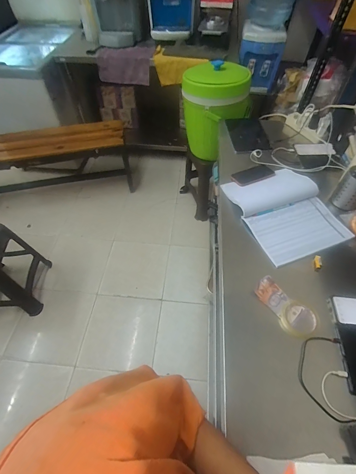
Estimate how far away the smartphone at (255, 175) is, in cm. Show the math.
Opposite edges: (233, 181), (271, 168)
True span parallel to the image plane ≈ 15.5 cm
Span in pixels = √((271 - 233)² + (181 - 168)²) = 40 px
Focal length ≈ 250 px
Depth = focal length · true span / span in pixels = 250 · 15.5 / 40 = 96.9 cm
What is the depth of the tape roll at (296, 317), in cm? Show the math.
Opposite edges: (281, 311), (315, 329)
True span parallel to the image plane ≈ 10.0 cm
Span in pixels = √((315 - 281)² + (329 - 311)²) = 38 px
Depth = focal length · true span / span in pixels = 250 · 10.0 / 38 = 65.8 cm
